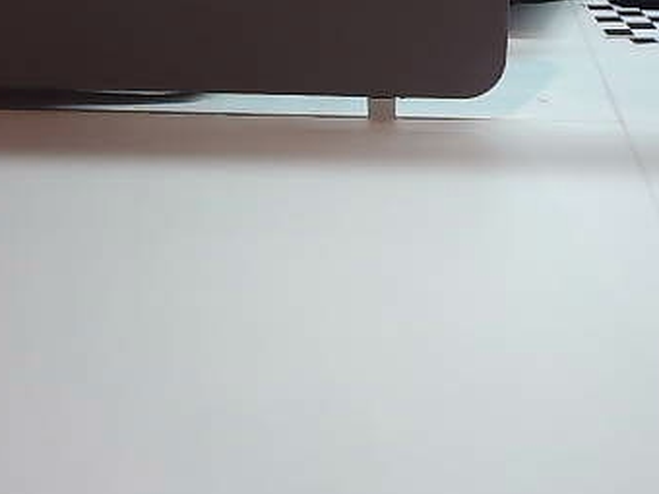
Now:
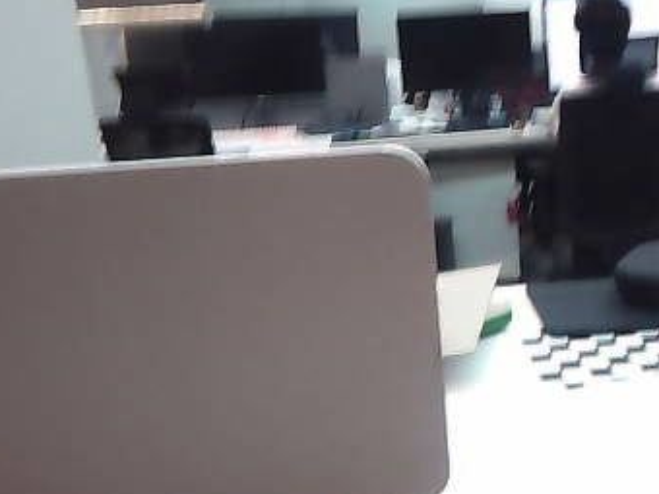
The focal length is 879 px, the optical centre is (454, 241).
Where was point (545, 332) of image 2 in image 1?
[614, 2]
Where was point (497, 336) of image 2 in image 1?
[560, 1]
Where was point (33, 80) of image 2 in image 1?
out of view
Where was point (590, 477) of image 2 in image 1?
[654, 102]
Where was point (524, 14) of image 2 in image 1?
out of view
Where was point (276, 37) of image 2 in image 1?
out of view
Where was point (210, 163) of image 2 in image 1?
out of view
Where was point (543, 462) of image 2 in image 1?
[604, 89]
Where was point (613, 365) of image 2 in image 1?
out of view
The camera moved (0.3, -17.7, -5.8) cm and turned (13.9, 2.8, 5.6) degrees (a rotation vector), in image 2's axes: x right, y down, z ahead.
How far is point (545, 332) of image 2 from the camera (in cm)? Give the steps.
In image 1: (614, 2)
Lens distortion: small
Without the rotation = (614, 2) rotated by (-13.9, -2.8, -5.6) degrees = (552, 210)
Disparity in y = 210 - 332 = -122 px
Pixels from centre = 210 - 241 = -31 px
Depth = (focal length * move down - pixels from centre * move ahead) / disparity = (879 * (-17.7) - (-31) * (-5.8)) / (-122) = (-15558.3 - 179.8) / (-122) = -15738.1 / (-122) = 129.0 cm
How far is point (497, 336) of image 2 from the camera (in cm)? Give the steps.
In image 1: (560, 1)
Lens distortion: small
Without the rotation = (560, 1) rotated by (-13.9, -2.8, -5.6) degrees = (501, 214)
Disparity in y = 214 - 336 = -122 px
Pixels from centre = 214 - 241 = -27 px
Depth = (focal length * move down - pixels from centre * move ahead) / disparity = (879 * (-17.7) - (-27) * (-5.8)) / (-122) = (-15558.3 - 156.6) / (-122) = -15714.9 / (-122) = 128.8 cm
